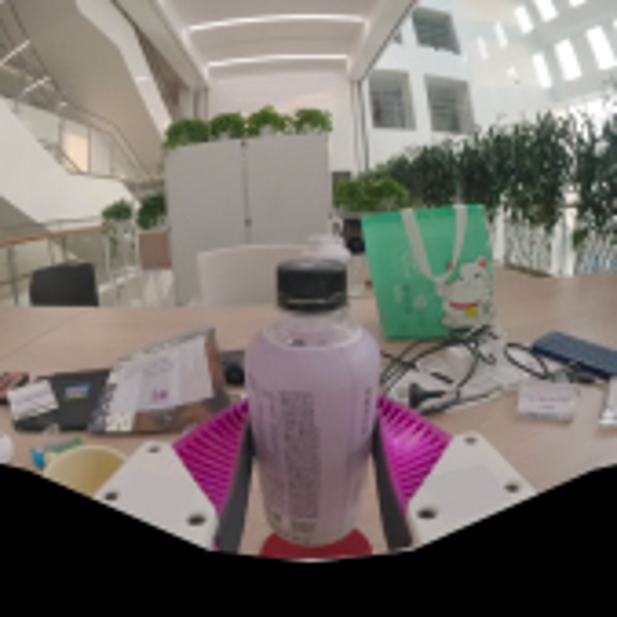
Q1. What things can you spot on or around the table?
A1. I can see a bottle, a green bag, black cables, a dark blue flat object, a pale yellow round container, some packets, chairs and green plants.

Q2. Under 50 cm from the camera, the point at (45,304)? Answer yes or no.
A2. no

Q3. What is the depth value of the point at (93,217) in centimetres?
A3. 405

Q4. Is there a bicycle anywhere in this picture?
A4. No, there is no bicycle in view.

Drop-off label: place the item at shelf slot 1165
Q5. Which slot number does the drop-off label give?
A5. Slot 1165

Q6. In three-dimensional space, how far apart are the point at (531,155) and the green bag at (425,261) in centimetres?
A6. 283

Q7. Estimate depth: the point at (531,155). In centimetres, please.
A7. 220

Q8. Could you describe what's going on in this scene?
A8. A gripper with magenta ridged fingers is holding a bottle of pale purple liquid with a black cap over a light wooden table. Around it are a green bag with a white cat figure, tangled black cables and various small items. Behind the table is a bright, modern white interior with lots of greenery.

